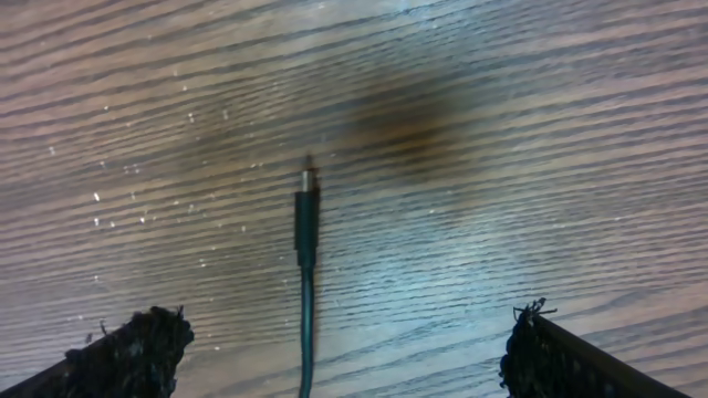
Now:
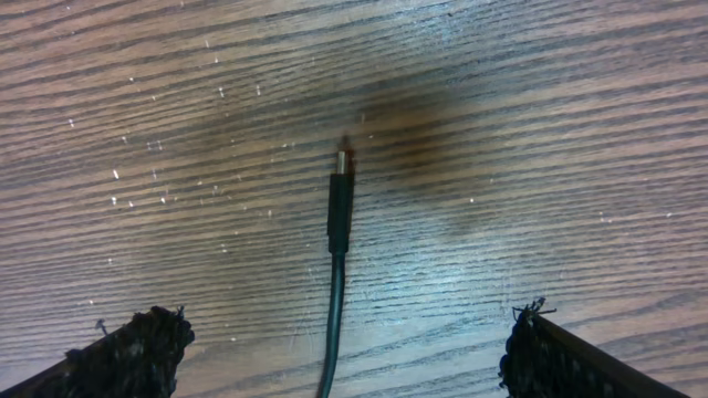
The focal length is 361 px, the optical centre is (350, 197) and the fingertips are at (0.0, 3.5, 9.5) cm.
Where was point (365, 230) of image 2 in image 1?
[334, 242]
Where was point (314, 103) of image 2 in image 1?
[278, 125]
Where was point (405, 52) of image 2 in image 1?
[361, 75]
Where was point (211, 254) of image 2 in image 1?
[191, 269]
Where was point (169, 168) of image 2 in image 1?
[147, 190]
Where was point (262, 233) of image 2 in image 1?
[238, 248]
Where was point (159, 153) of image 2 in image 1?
[136, 175]
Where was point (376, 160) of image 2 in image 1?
[341, 176]
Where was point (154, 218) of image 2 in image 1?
[135, 237]
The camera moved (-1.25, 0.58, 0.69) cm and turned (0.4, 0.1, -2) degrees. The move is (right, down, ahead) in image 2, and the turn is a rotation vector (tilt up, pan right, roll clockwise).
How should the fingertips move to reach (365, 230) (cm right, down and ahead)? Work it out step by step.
Match in image 1: (334, 242)
Lens distortion: small
With the camera's turn undone = (334, 242) rotated by (-0.4, -0.1, 2) degrees = (332, 244)
Shift in x = 332 - 365 = -33 px
Pixels from centre = 332 - 350 = -18 px
Depth = (focal length * move right - pixels from centre * move ahead) / shift = (361 * (-1.25) - (-18) * 0.69) / (-33) = (-451.25 - (-12.42)) / (-33) = -438.83 / (-33) = 13.3 cm
Right of the camera = (x - centre x) * depth / focal length = (365 - 350) * 13.3 / 361 = 0.6 cm
Down from the camera = (y - centre y) * depth / focal length = (230 - 197) * 13.3 / 361 = 1.2 cm
Offset = (right, down, depth) - fingertips = (0.6, 1.2, 13.3) - (0.0, 3.5, 9.5) = (0.6, -2.3, 3.8) cm
Would closing now pinch that exact spot? no
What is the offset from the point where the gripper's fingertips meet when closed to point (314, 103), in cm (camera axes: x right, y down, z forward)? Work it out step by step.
Match in image 1: (278, 125)
Lens distortion: small
With the camera's turn undone = (278, 125) rotated by (-0.4, -0.1, 2) degrees = (280, 125)
Shift in x = 280 - 314 = -34 px
Pixels from centre = 280 - 350 = -70 px
Depth = (focal length * move right - pixels from centre * move ahead) / shift = (361 * (-1.25) - (-70) * 0.69) / (-34) = (-451.25 - (-48.3)) / (-34) = -402.95 / (-34) = 11.9 cm
Right of the camera = (x - centre x) * depth / focal length = (314 - 350) * 11.9 / 361 = -1.2 cm
Down from the camera = (y - centre y) * depth / focal length = (103 - 197) * 11.9 / 361 = -3.1 cm
Offset = (right, down, depth) - fingertips = (-1.2, -3.1, 11.9) - (0.0, 3.5, 9.5) = (-1.2, -6.6, 2.4) cm
Would closing now pinch that exact spot? no
